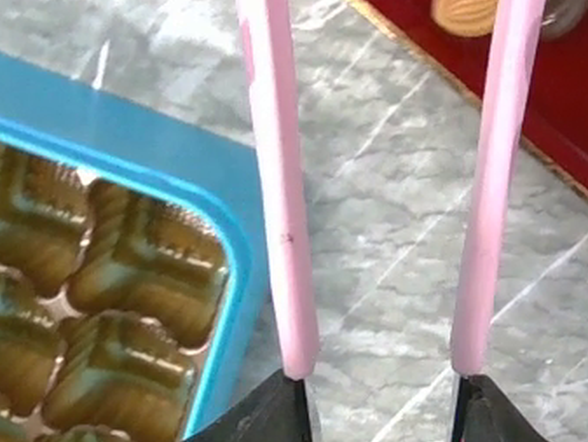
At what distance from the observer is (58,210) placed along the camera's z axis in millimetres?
264

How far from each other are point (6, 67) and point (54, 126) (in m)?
0.05

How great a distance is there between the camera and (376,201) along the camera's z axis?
251mm

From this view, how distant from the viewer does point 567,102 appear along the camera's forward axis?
0.749 ft

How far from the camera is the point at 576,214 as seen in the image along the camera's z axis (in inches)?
9.43

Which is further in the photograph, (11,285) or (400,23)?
(11,285)

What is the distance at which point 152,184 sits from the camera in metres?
0.20

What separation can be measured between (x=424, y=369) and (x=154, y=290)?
97 millimetres

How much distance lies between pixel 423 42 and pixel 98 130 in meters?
0.09

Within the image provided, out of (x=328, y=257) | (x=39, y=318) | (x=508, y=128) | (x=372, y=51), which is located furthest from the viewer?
(x=39, y=318)

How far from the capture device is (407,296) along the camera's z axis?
10.19 inches

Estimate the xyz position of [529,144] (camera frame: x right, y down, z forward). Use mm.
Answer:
(69, -23, 217)

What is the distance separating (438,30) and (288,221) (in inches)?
4.83

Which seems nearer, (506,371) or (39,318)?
(506,371)

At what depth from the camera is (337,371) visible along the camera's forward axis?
0.27 metres

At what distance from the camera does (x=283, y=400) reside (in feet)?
0.41

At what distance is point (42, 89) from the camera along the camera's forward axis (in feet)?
0.79

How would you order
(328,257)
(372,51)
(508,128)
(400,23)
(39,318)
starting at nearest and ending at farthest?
(508,128) → (400,23) → (372,51) → (328,257) → (39,318)

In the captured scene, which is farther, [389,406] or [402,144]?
[389,406]

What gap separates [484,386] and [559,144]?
0.409 ft

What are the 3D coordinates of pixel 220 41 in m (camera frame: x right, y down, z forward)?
(-0.021, -0.055, 0.246)

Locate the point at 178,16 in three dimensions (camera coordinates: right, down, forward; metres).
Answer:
(-0.034, -0.062, 0.247)

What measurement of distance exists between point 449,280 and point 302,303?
0.14m
